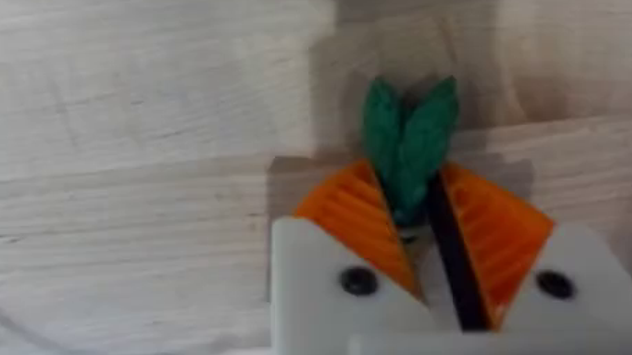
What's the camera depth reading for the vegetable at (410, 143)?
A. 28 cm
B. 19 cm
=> B. 19 cm
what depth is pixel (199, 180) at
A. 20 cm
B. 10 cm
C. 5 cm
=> A. 20 cm
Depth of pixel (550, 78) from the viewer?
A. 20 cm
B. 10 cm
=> A. 20 cm
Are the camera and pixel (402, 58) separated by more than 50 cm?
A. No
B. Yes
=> A. No
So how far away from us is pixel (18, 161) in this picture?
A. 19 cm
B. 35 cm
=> A. 19 cm
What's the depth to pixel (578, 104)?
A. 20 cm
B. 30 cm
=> A. 20 cm
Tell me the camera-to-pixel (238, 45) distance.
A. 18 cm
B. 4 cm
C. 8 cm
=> A. 18 cm
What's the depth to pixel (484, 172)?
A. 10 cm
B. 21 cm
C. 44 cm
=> B. 21 cm
